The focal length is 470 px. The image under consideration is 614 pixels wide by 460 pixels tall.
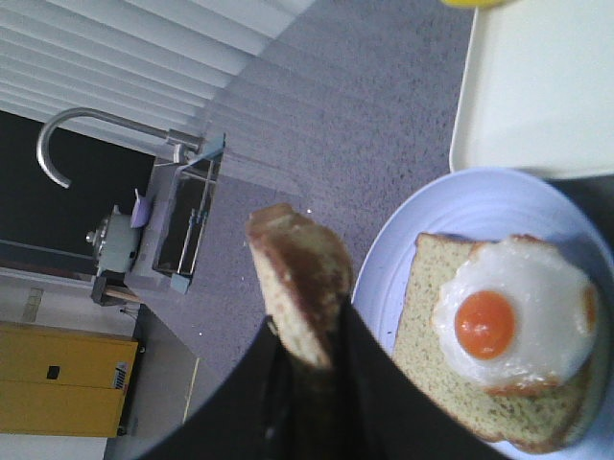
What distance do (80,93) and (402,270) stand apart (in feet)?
4.167

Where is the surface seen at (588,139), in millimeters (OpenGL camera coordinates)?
(157, 44, -263)

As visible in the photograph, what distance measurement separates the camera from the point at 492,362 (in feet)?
0.816

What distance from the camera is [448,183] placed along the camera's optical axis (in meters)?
0.318

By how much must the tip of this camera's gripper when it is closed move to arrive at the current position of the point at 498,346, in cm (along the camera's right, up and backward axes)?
(9.8, -3.4, -13.0)

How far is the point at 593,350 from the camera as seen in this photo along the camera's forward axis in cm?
22.8

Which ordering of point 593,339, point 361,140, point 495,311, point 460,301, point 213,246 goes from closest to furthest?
point 593,339 < point 495,311 < point 460,301 < point 361,140 < point 213,246

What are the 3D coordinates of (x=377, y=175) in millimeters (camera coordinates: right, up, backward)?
(70, 41, -452)

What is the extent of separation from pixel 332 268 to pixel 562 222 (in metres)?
0.200

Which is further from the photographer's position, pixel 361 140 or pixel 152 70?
pixel 152 70

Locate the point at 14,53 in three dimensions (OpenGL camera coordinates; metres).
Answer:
(-0.698, 0.401, -1.150)

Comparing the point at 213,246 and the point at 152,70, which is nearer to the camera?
the point at 213,246

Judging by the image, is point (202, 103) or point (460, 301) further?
point (202, 103)

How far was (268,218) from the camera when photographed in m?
0.123

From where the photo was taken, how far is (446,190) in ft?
1.057

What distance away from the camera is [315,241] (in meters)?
0.111

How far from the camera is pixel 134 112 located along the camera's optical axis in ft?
4.673

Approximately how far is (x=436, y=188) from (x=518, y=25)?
0.130m

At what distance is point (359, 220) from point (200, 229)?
62.0cm

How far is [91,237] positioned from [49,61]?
0.809 metres

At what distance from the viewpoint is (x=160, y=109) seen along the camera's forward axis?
1.366 meters

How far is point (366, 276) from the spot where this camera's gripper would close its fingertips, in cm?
26.7

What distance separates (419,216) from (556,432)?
0.525 ft

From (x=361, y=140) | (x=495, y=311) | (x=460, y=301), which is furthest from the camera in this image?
(x=361, y=140)

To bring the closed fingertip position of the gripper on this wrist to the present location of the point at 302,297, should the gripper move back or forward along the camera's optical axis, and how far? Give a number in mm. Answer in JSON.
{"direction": "back", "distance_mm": 19}

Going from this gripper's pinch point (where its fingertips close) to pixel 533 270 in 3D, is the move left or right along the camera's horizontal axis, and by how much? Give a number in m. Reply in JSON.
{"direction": "right", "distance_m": 0.115}

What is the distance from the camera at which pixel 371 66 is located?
518mm
